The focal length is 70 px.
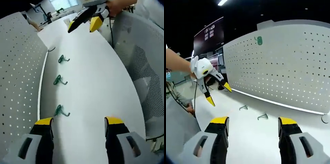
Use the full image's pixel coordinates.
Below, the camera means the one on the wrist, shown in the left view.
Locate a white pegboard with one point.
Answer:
[4, 85]

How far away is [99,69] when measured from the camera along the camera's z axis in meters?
0.25

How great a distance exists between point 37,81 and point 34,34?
0.29 m

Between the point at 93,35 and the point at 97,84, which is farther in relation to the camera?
the point at 93,35

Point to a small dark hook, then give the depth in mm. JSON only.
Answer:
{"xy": [52, 50], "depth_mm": 420}

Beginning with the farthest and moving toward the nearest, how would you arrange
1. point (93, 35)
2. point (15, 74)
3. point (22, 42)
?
1. point (93, 35)
2. point (22, 42)
3. point (15, 74)

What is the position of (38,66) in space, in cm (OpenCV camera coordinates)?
(-21.3, -7.8, 31.0)

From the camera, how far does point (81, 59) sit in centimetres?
30.1

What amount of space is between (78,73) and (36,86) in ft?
0.61

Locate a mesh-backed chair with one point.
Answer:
(147, 78)

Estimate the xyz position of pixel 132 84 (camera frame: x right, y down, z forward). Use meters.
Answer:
(0.159, 0.005, 0.195)

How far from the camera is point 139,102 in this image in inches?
6.45

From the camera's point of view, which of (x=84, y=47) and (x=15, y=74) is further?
(x=84, y=47)

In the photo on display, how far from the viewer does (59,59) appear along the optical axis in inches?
12.60

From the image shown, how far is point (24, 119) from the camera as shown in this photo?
0.16 m

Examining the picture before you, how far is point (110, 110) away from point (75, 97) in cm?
11.4

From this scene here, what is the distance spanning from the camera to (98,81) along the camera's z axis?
234mm

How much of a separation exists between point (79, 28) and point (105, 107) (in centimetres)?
59.5

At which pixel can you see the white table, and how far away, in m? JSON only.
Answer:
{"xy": [98, 82], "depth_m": 0.232}

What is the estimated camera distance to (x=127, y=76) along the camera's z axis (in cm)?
21.0

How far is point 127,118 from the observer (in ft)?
0.52
